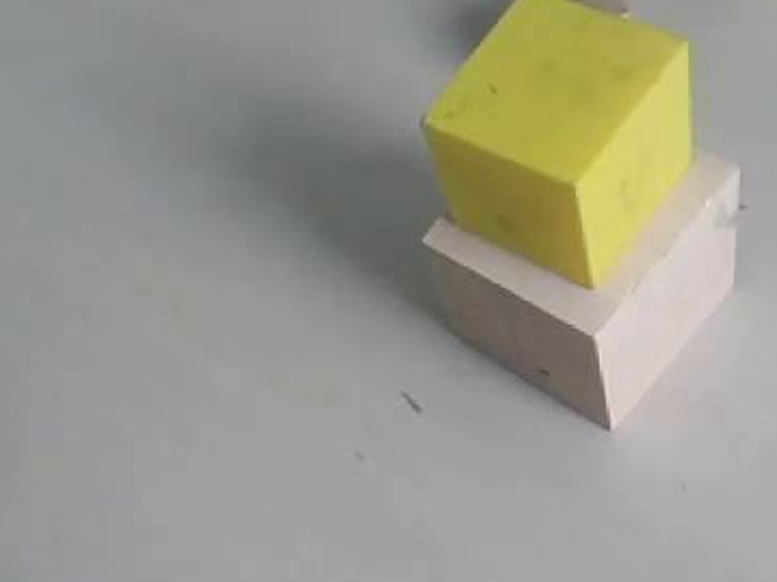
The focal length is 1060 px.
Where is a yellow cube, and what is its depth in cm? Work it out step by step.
Location: (561, 130)
Edges: (486, 239), (643, 24)
Apparent size = sqrt((643 - 486)^2 + (239 - 24)^2) = 266 px
Actual size: about 8.5 cm
Distance from the camera = focal length * actual size / apparent size = 1060 * 8.5 / 266 = 33.9 cm
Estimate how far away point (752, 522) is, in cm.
39.2
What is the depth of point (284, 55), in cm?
57.1
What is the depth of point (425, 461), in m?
0.441
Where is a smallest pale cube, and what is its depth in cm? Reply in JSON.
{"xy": [594, 347], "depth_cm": 36.4}
